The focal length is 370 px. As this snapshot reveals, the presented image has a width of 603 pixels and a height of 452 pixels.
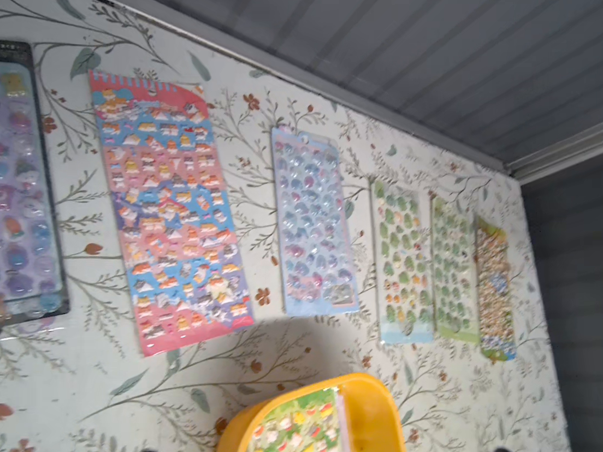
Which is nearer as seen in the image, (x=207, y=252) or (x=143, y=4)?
(x=207, y=252)

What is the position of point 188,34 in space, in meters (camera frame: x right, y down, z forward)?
(-0.110, -0.174, 0.385)

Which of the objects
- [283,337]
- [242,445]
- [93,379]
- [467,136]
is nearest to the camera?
[242,445]

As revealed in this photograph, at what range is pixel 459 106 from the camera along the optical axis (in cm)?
58.2

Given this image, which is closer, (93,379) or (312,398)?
(93,379)

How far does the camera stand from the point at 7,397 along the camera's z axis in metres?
0.23

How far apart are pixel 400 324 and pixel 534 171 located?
0.51 m

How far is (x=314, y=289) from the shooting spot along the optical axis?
1.256 ft

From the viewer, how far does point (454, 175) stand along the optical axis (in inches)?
23.74

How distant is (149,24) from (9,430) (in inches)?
12.71

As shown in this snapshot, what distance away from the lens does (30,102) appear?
0.28m

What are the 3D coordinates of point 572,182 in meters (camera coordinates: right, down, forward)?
(0.526, -0.077, 0.694)

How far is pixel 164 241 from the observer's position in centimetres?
31.1

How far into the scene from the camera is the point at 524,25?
443mm

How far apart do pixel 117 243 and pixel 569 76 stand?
24.33 inches

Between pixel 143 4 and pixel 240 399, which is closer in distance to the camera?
pixel 240 399

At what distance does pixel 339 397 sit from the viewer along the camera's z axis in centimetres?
33.1

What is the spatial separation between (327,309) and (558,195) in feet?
1.97

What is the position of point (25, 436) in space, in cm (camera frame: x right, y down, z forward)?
(-17.2, 12.4, 22.9)

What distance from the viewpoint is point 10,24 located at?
29.6 centimetres

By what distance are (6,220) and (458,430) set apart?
51.1 centimetres

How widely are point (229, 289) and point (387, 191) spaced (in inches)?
10.26

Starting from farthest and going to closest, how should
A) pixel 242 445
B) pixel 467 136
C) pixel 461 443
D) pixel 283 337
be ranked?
pixel 467 136 > pixel 461 443 > pixel 283 337 > pixel 242 445
